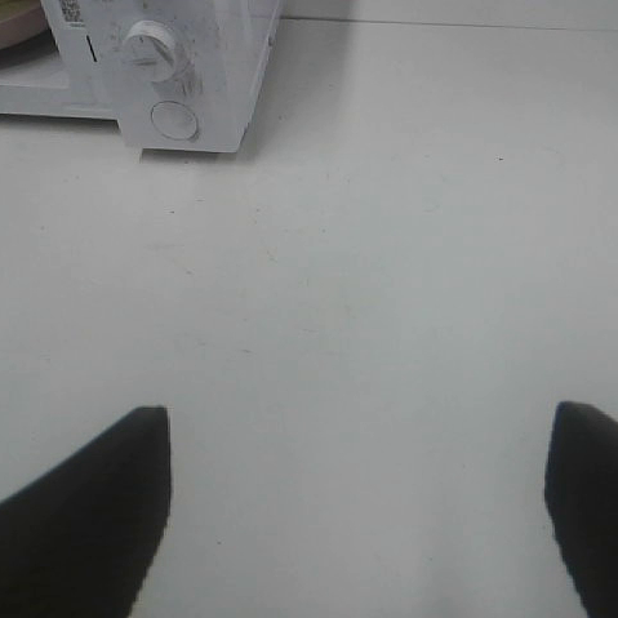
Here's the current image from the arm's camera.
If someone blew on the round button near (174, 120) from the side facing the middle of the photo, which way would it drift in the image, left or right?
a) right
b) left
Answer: b)
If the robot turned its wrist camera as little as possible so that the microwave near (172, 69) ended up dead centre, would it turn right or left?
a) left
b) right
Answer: a)
